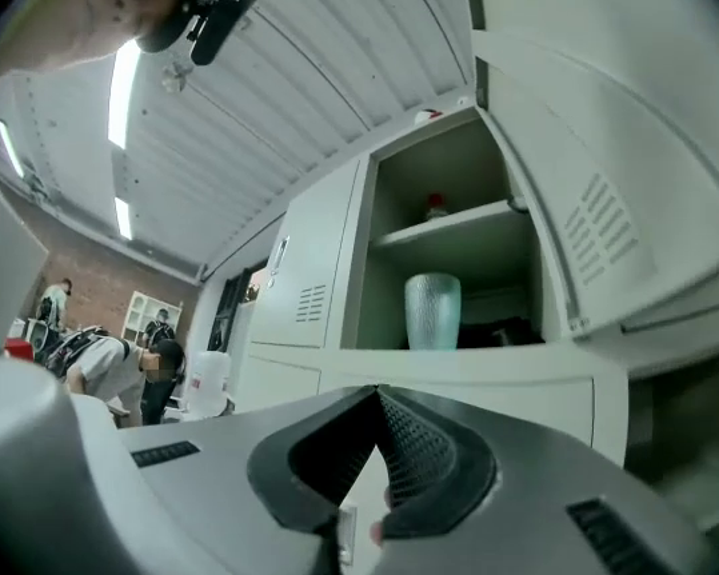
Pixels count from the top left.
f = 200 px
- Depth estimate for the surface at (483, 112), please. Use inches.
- 9.7 in
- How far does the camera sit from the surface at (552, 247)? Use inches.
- 5.4 in
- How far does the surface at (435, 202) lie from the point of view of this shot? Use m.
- 0.507 m
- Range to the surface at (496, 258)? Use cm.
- 33.9 cm
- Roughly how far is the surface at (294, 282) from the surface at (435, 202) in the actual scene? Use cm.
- 42.2 cm
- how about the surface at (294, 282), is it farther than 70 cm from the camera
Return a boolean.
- false
